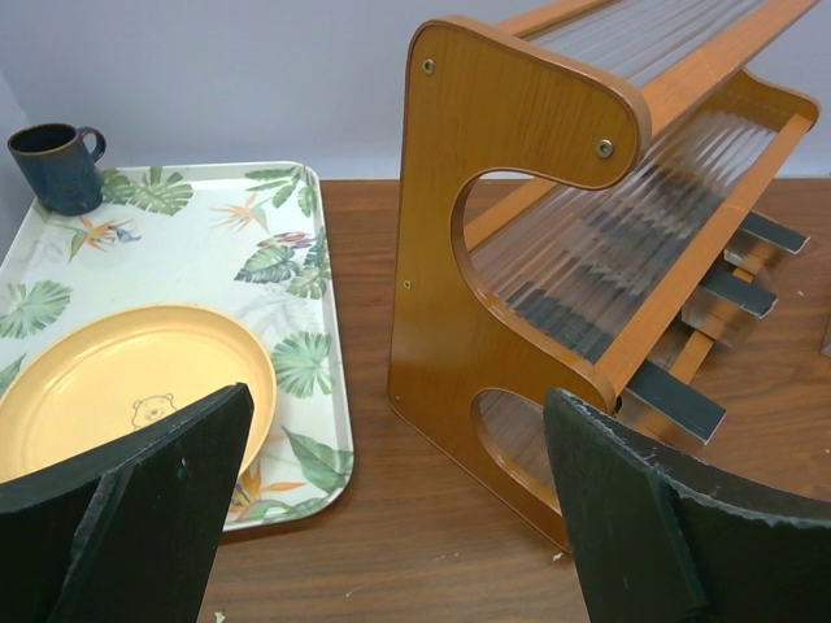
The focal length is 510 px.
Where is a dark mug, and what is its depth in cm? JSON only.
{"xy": [49, 152], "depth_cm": 49.7}
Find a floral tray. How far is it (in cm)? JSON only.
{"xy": [226, 239], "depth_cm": 54.9}
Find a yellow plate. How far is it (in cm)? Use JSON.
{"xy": [143, 362], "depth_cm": 42.6}
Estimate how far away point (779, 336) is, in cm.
52.9
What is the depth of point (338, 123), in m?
0.631
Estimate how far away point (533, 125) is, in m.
0.197
